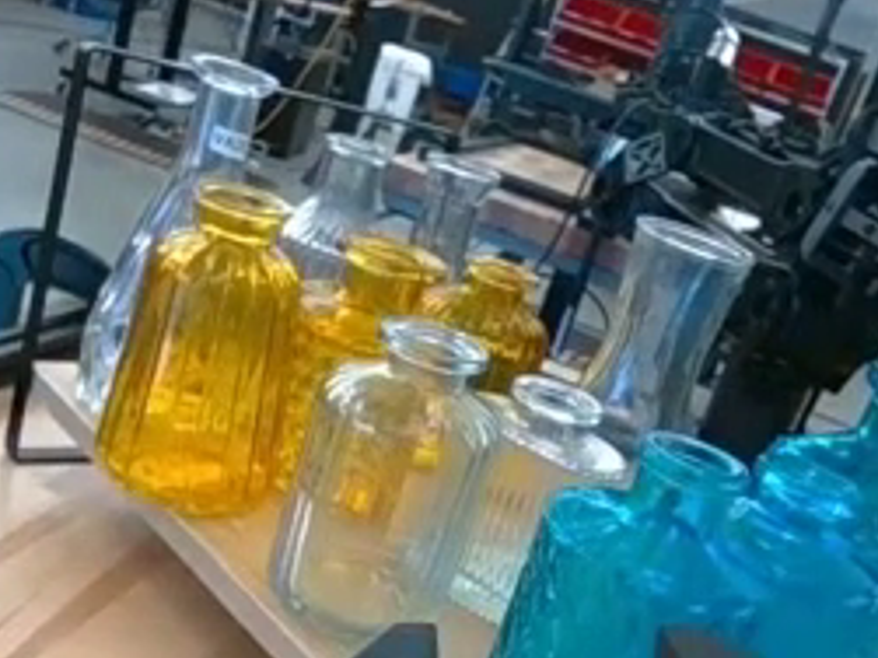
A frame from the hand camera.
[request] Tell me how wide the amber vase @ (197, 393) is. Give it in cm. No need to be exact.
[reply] 5 cm
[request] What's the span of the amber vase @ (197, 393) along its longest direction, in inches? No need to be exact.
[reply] 5 in
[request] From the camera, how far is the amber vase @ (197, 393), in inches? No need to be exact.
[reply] 16 in
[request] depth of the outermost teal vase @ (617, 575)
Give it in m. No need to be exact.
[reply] 0.29 m
